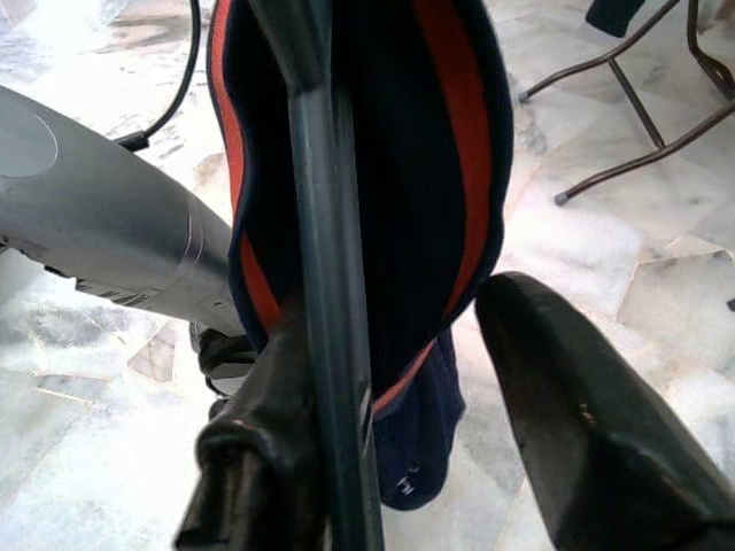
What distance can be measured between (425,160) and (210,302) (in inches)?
11.89

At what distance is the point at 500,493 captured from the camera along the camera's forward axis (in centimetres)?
72.8

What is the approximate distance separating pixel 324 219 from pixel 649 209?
3.984 ft

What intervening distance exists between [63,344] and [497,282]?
3.386 ft

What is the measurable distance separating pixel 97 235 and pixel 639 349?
919 mm

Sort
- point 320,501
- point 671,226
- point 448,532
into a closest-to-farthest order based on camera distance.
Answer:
1. point 320,501
2. point 448,532
3. point 671,226

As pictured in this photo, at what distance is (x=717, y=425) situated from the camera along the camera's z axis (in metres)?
0.79

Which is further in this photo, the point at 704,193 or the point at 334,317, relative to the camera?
the point at 704,193

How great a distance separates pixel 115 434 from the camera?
805mm

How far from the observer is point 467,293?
9.3cm

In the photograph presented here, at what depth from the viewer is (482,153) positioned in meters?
0.08

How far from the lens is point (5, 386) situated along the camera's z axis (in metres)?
0.86

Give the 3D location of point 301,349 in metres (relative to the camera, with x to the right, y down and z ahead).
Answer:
(-0.010, 0.012, 0.070)

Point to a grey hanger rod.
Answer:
(326, 231)

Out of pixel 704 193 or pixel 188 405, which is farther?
pixel 704 193

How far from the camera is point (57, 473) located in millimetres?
773

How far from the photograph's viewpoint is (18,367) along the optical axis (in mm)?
875

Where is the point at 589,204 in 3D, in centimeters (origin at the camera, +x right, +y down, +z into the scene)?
(51.8, -15.5, 108.2)
